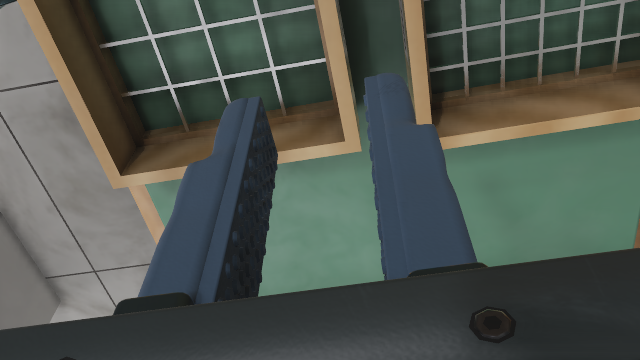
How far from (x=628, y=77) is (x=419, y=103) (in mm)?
128

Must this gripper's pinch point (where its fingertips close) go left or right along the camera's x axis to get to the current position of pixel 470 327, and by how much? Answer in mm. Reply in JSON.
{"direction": "right", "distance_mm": 16}

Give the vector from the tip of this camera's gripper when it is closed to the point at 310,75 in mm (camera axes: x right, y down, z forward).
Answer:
(-5, -46, 178)

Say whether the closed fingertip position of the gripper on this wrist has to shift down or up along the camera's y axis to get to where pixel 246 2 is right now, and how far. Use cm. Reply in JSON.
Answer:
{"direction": "up", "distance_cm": 8.2}

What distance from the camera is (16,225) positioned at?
1.541 metres

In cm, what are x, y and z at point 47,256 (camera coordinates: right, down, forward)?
(-80.0, 22.5, 160.9)

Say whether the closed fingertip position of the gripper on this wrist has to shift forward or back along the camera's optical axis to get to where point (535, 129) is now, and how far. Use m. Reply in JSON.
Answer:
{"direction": "forward", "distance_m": 0.148}

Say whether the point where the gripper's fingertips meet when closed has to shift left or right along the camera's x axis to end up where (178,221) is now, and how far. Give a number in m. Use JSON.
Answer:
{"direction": "left", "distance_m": 0.027}

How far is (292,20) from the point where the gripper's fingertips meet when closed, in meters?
0.175

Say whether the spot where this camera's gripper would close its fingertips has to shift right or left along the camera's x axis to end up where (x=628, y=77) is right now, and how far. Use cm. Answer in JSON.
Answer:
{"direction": "right", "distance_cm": 17.8}

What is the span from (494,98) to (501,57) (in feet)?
0.083

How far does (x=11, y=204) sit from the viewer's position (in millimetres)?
1497

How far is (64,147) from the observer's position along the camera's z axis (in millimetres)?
1386

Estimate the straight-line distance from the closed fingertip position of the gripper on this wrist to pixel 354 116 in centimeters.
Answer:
14.7

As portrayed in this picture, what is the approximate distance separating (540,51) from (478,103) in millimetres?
44

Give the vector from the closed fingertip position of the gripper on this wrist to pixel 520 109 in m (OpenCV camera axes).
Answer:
(0.114, -0.023, 0.159)

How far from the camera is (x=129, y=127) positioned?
0.340 meters

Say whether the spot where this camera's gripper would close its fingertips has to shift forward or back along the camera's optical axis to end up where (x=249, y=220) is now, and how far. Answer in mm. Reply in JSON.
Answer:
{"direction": "back", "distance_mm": 35}

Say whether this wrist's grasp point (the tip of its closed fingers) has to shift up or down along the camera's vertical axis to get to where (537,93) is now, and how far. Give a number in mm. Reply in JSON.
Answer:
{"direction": "up", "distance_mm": 34}

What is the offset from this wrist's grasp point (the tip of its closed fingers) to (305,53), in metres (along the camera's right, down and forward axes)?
(-0.008, -0.057, 0.170)
